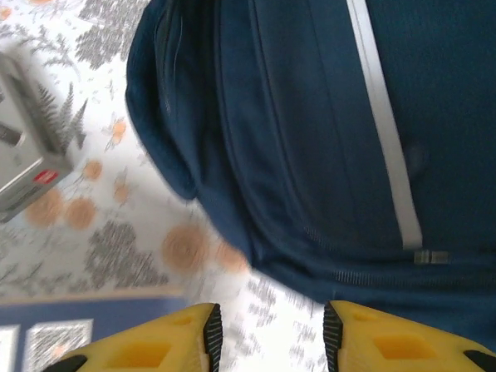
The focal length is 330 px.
Counting only the direction the gripper points, the student bag at (283, 118) is ahead of the jaw tips by 111 millimetres.
The gripper-frame vertical offset from the gripper line to the student bag at (283, 118) comes out to 33 millimetres up.
